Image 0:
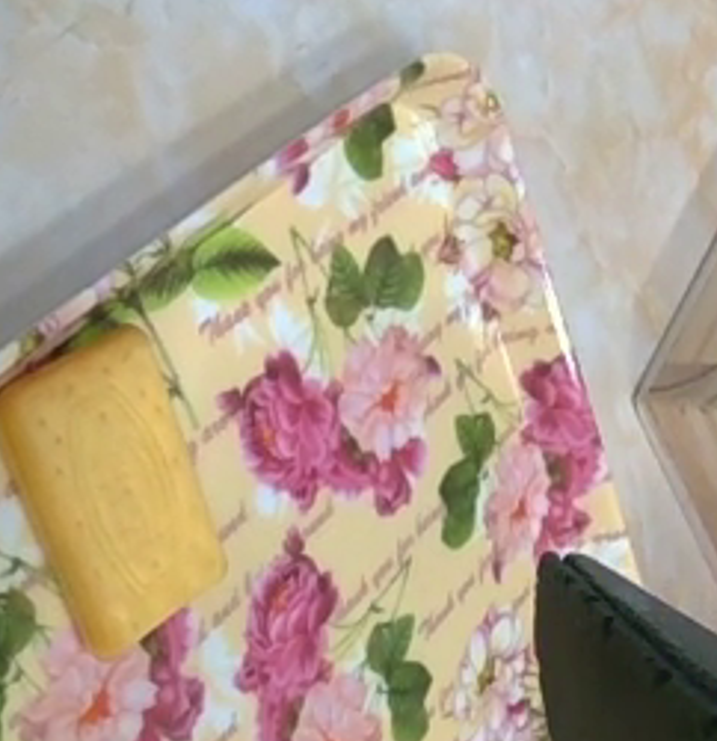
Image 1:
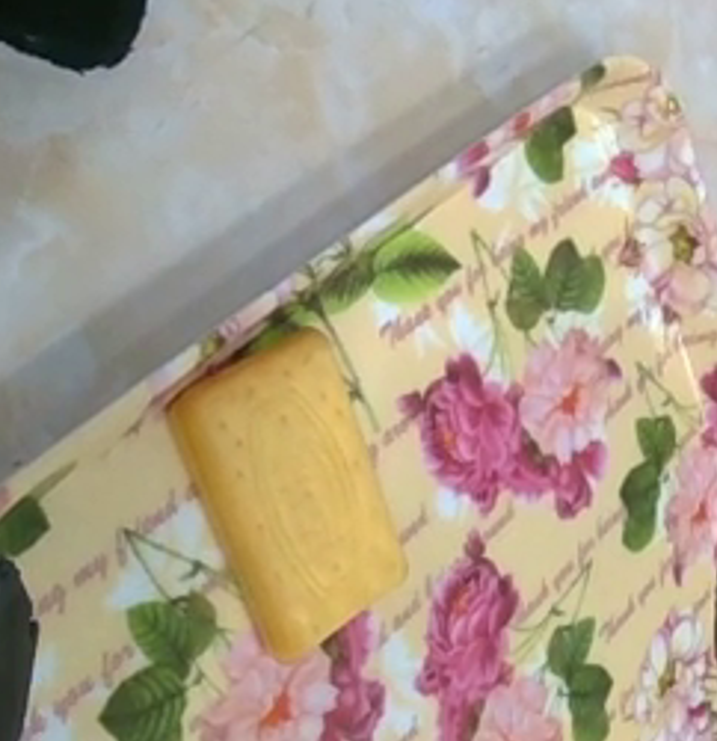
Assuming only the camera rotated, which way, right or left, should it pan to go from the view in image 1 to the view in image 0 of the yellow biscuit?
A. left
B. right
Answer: B
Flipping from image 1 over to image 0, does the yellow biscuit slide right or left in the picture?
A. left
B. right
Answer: A
